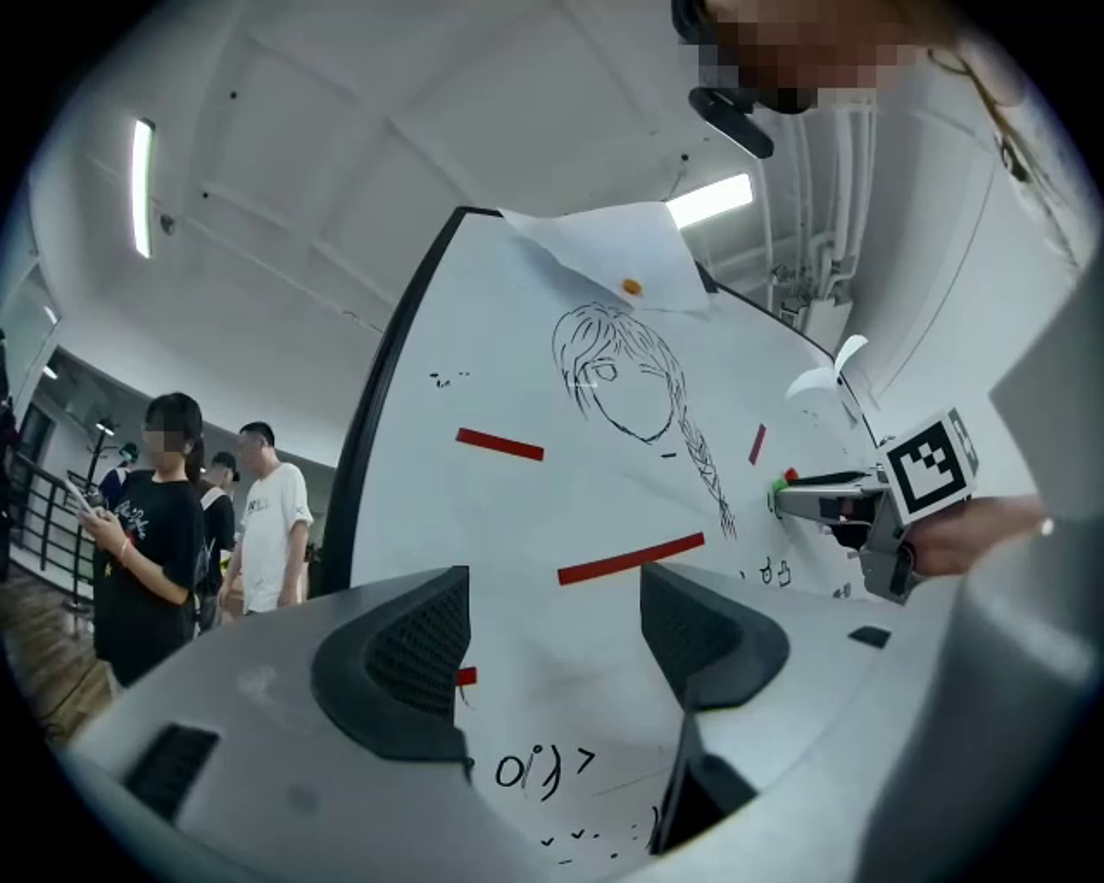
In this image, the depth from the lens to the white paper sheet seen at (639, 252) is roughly 334 mm.
